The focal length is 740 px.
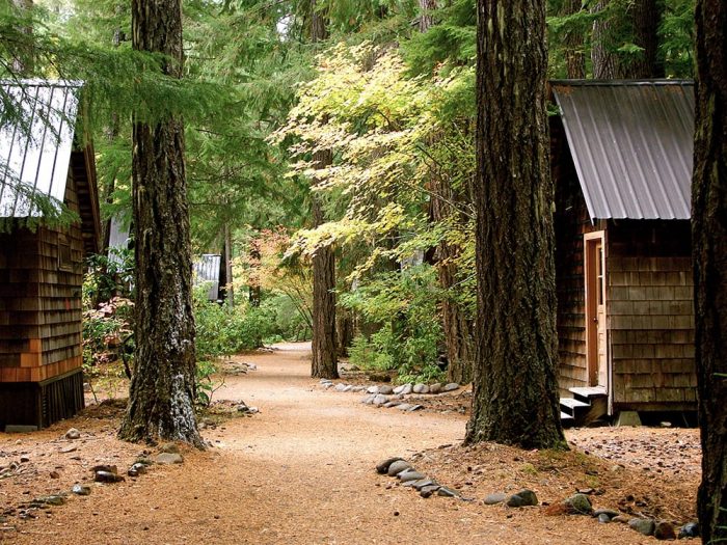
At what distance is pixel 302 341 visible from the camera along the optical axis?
133ft

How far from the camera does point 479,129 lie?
7.27 metres

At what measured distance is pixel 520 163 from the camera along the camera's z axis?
23.1ft

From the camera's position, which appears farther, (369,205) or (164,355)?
(369,205)

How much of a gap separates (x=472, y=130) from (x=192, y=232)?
31.5ft

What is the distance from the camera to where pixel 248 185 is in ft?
60.2

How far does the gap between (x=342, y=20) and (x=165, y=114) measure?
43.3 feet

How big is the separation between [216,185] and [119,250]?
6.44 m

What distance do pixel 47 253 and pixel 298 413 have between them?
4909 mm

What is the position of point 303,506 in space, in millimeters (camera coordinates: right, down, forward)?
(-487, 1905, 6047)

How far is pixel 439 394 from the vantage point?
50.0 feet

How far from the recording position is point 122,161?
15.8 m

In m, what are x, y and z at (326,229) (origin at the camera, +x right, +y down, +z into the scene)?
(-0.74, -0.86, 14.95)

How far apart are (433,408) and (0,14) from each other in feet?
31.9

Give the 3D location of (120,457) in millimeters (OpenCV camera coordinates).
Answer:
(-2501, 1907, 7652)

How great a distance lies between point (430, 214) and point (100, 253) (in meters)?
7.38

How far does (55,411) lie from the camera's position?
11.3 m

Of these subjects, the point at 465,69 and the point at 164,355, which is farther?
the point at 465,69

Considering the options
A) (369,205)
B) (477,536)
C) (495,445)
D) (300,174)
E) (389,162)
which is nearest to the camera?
(477,536)

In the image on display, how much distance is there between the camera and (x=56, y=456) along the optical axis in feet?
26.0

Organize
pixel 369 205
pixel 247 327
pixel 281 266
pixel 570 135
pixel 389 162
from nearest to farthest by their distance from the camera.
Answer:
1. pixel 570 135
2. pixel 389 162
3. pixel 369 205
4. pixel 281 266
5. pixel 247 327

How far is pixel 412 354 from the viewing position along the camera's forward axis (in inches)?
700

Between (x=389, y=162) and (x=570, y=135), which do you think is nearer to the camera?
(x=570, y=135)
